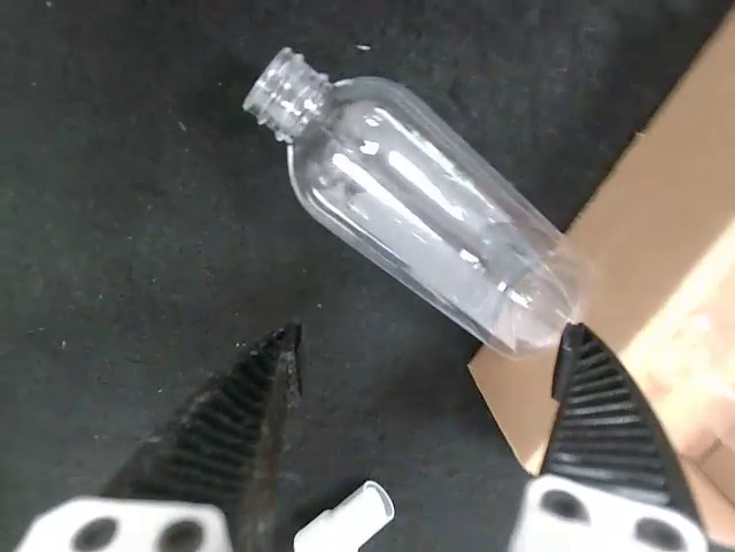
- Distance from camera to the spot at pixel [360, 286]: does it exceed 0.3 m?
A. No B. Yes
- A.
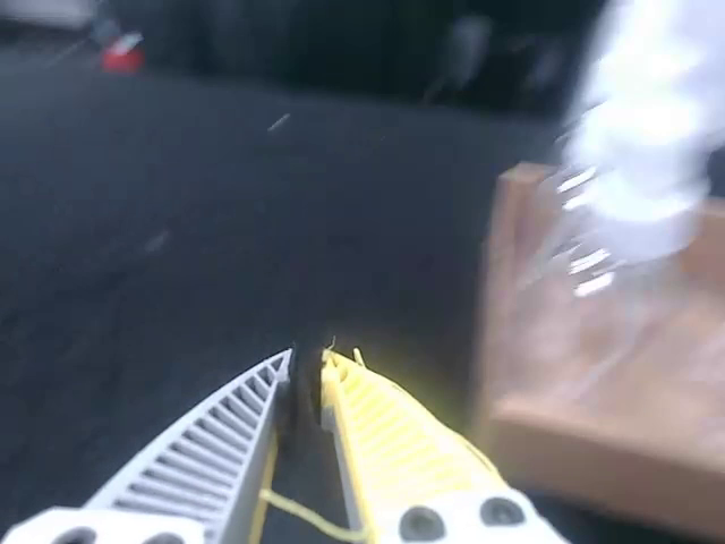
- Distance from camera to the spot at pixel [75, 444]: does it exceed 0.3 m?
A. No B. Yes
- A.
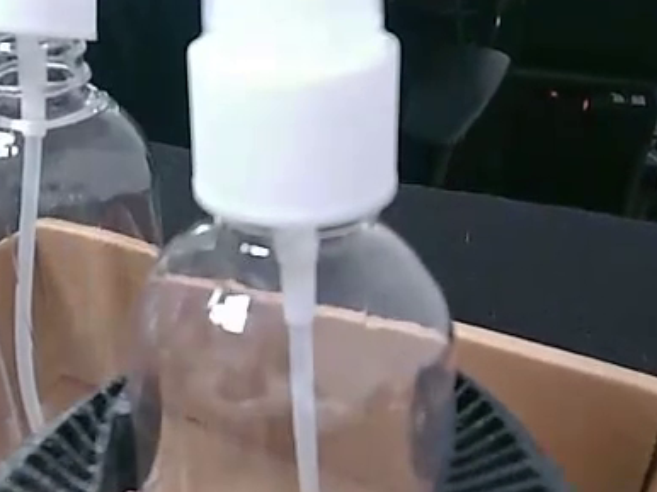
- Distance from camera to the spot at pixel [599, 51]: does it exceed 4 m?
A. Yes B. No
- B.
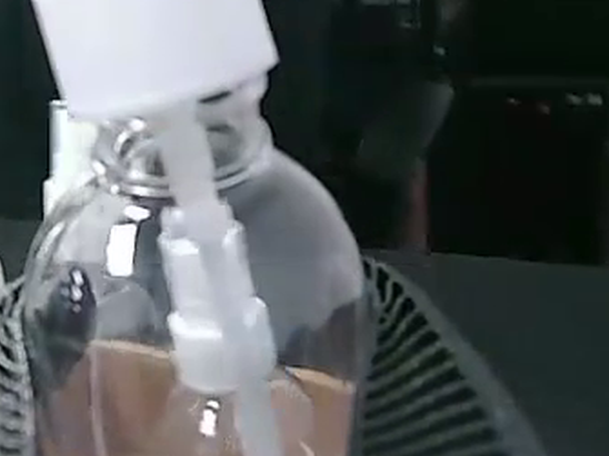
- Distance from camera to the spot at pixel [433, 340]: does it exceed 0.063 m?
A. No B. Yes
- B.
